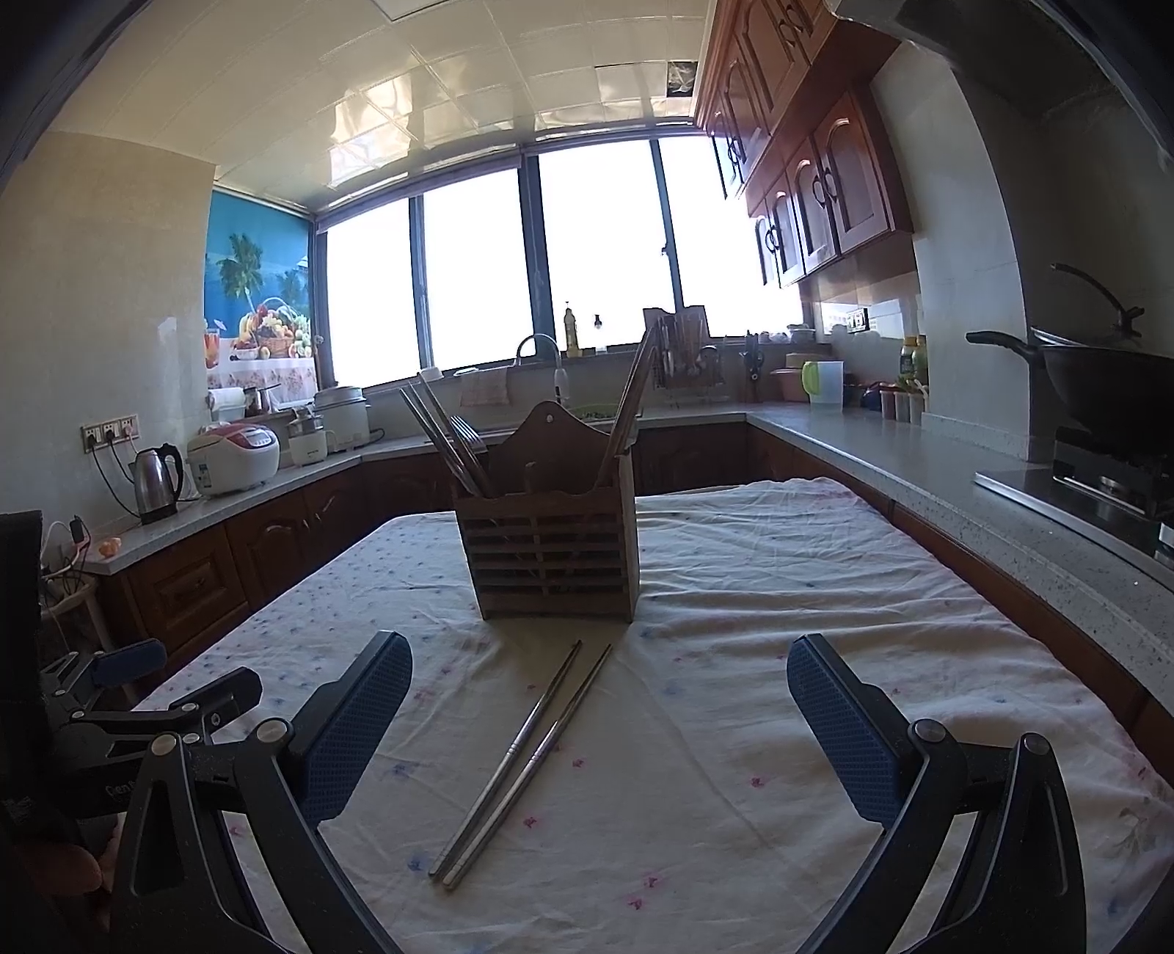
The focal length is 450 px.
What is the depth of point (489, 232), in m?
1.98
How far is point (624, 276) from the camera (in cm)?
197.9
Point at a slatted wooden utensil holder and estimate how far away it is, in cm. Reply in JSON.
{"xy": [548, 548], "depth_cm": 36.7}
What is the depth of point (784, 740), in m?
0.21
